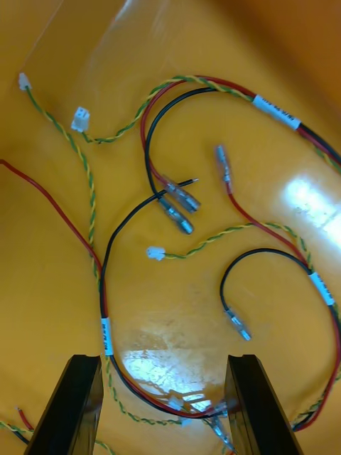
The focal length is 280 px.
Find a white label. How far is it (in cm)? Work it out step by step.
Location: (258, 102)
Endpoints: (254, 98), (298, 126)
Span in pixels = √((298 − 254)² + (126 − 98)²) = 52 px
Physical span ≈ 2.3 cm
Distance from the camera = focal length × physical span / span in pixels = 280 × 2.3 / 52 = 12.4 cm
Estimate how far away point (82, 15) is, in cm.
11.0
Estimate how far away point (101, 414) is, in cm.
17.6
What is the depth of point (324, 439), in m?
0.186
